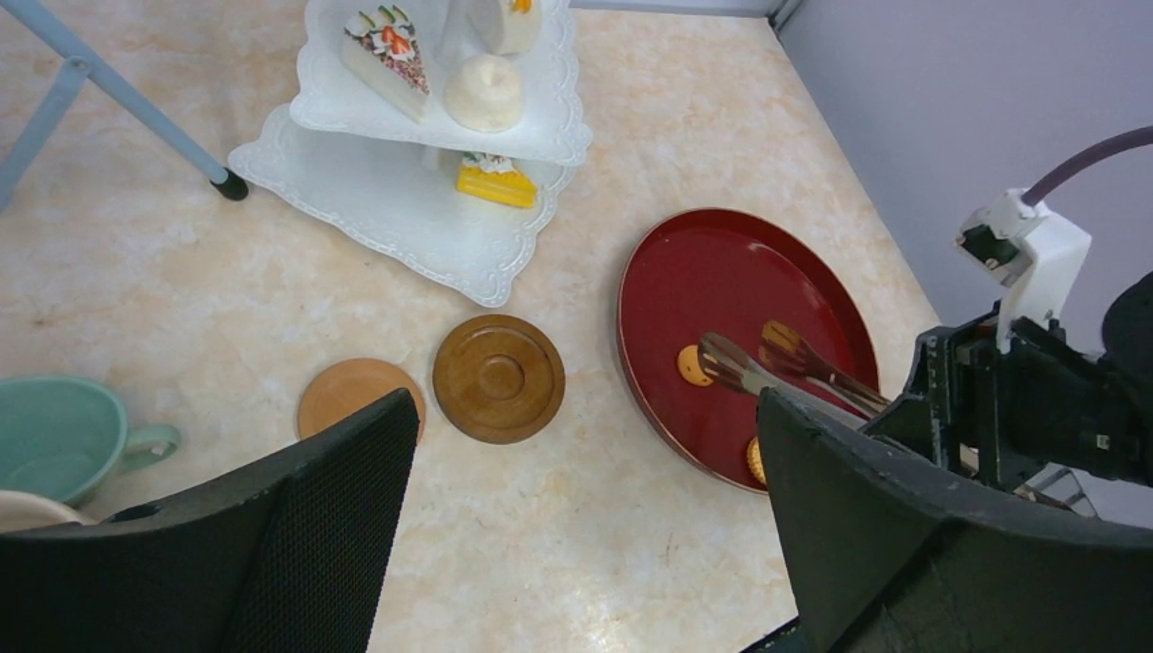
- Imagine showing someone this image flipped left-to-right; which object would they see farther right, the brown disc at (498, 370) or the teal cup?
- The teal cup.
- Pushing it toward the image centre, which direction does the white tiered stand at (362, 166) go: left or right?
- Right.
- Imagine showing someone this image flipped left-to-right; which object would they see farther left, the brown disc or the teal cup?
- The brown disc.
